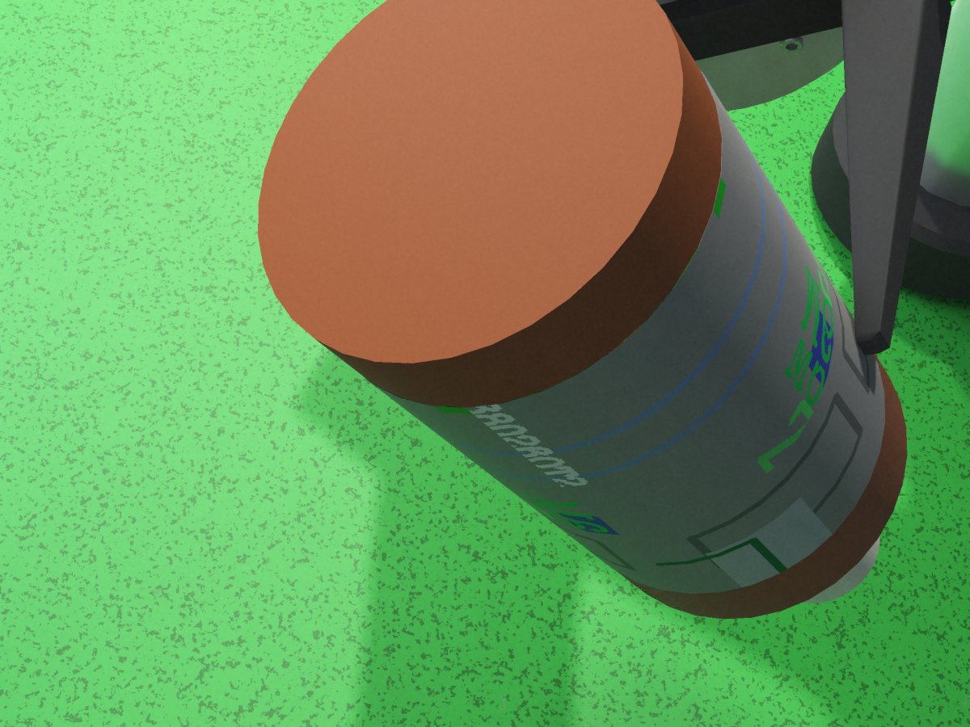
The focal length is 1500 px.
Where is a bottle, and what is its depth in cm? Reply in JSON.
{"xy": [588, 293], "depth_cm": 19.1}
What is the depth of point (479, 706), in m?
0.484
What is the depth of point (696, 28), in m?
0.310
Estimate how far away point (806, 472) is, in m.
0.253
